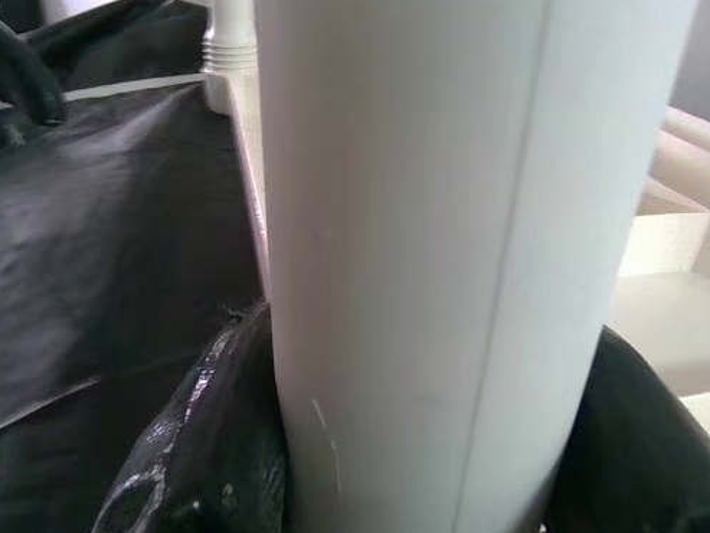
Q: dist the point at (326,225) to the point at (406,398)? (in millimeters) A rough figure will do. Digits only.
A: 18
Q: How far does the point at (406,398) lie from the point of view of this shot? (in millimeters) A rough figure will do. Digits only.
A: 57
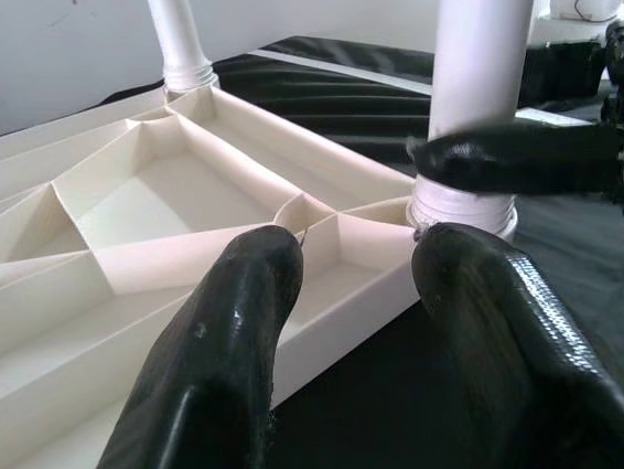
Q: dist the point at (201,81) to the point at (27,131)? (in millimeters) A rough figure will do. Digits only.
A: 142
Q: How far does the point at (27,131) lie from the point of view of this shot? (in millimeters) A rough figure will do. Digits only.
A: 331
